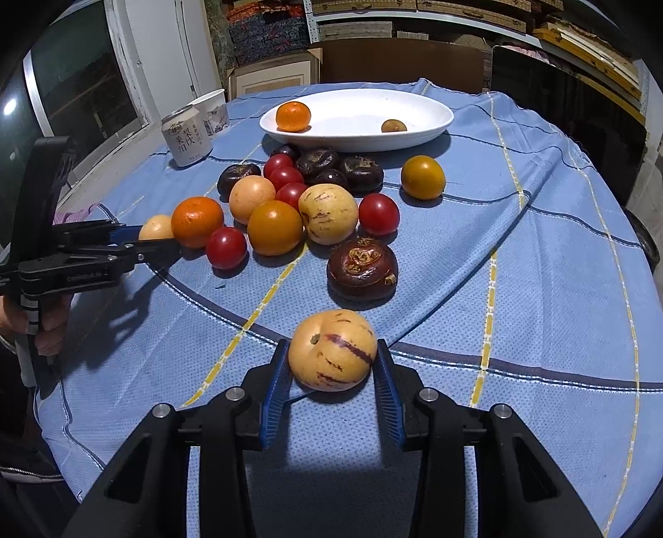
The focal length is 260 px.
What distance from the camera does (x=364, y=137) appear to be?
20.3 cm

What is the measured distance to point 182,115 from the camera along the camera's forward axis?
0.839 feet

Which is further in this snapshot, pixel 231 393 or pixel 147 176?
pixel 147 176

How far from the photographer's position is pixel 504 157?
0.785 feet

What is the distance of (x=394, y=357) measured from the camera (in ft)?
0.413

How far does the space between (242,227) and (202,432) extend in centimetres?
18.0

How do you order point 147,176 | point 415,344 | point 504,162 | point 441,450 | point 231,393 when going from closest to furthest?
point 441,450, point 231,393, point 415,344, point 504,162, point 147,176

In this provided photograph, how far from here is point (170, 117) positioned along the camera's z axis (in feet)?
0.820

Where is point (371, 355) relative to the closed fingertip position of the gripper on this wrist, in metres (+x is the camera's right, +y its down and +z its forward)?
(0.015, -0.005, -0.024)

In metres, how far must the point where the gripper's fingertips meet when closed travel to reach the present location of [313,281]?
0.052

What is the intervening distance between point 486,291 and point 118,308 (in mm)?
293

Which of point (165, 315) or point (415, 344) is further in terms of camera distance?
point (165, 315)

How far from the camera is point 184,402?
0.394 ft

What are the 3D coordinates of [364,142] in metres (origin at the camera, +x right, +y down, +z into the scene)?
(0.029, -0.129, 0.210)

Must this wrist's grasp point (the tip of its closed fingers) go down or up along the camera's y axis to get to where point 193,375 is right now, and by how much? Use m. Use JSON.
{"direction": "down", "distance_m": 0.020}

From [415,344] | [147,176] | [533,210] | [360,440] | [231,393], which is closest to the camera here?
[231,393]

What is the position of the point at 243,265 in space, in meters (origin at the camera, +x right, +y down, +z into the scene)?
(-0.066, -0.012, 0.179)

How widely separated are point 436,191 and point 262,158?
8.01 inches

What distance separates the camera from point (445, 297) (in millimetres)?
137

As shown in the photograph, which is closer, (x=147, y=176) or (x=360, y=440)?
(x=360, y=440)

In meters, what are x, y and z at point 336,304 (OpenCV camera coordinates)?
(0.002, 0.013, 0.151)

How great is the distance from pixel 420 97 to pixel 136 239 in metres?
0.423

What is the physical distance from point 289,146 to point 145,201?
0.740 ft

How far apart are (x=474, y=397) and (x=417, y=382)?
0.052 metres

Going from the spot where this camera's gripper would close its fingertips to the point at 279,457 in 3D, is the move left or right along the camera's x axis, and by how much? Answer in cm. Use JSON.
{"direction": "left", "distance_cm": 2.7}

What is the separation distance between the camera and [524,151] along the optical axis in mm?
251

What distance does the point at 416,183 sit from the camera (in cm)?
18.3
